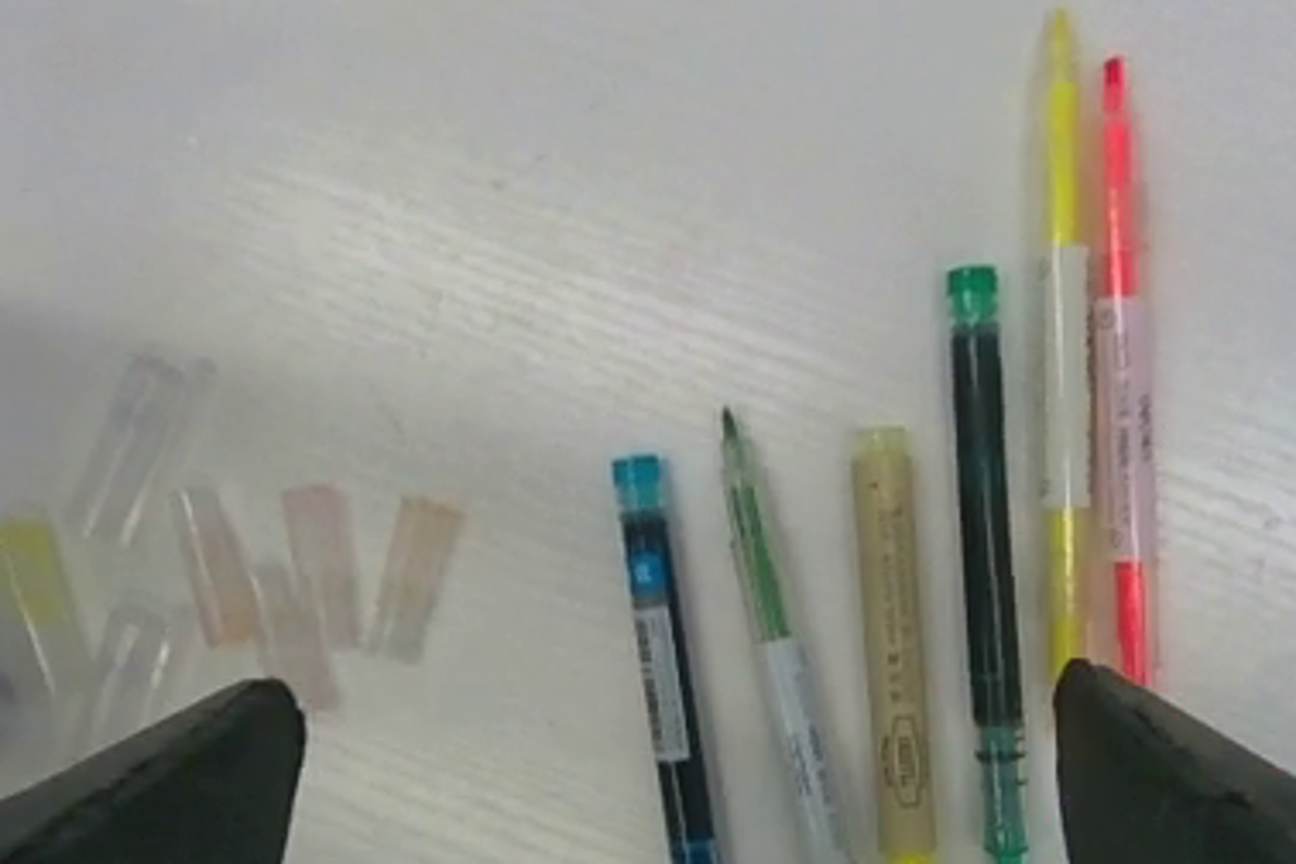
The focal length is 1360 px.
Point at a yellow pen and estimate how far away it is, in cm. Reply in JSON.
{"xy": [1068, 265], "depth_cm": 24.6}
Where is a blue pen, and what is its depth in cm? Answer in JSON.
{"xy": [639, 485], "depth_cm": 26.1}
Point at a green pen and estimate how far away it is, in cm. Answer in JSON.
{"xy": [793, 708], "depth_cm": 26.2}
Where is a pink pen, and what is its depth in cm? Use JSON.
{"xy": [1119, 313], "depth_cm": 24.4}
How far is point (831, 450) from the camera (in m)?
0.260
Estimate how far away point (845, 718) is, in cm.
26.1
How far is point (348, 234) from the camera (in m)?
0.276
